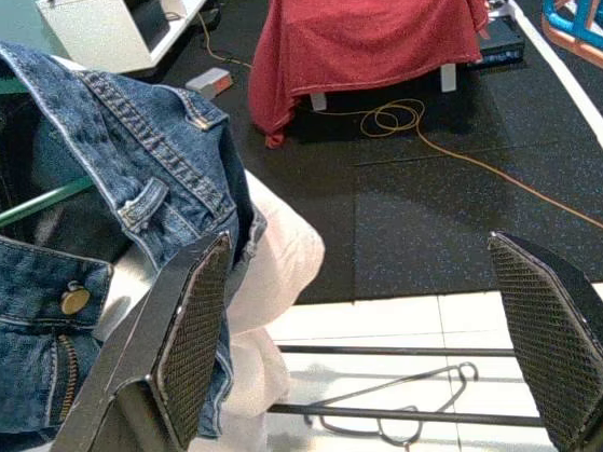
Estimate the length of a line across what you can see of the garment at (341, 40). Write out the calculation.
Real span ≈ 61.5 cm
Edge pixels: (260, 40), (476, 40)
Span in pixels = 476 - 260 = 216 px
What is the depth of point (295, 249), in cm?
48.8
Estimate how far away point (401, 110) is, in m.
1.463
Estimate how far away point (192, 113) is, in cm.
31.9
